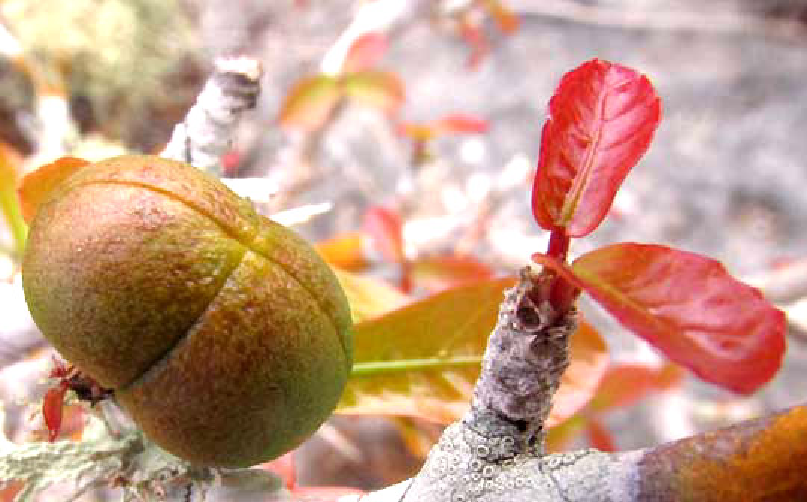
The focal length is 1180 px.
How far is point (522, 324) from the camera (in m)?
0.04
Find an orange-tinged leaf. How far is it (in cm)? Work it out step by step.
Location: (446, 359)
Opposite edges: (356, 362), (604, 350)
Span in pixels = √((604 - 356)² + (362 - 350)²) = 248 px
Actual span ≈ 1.1 cm
Distance = focal length · actual span / span in pixels = 1180 · 1.1 / 248 = 5.2 cm
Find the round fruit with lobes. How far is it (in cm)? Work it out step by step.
Location: (187, 308)
Opposite edges: (47, 194), (325, 419)
Span in pixels = √((325 - 47)² + (419 - 194)²) = 358 px
Actual span ≈ 1.3 cm
Distance = focal length · actual span / span in pixels = 1180 · 1.3 / 358 = 4.3 cm
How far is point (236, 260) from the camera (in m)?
0.04
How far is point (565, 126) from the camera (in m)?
0.04
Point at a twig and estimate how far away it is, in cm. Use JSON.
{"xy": [215, 114], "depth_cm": 5.6}
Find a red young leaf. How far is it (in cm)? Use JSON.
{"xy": [686, 310], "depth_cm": 4.1}
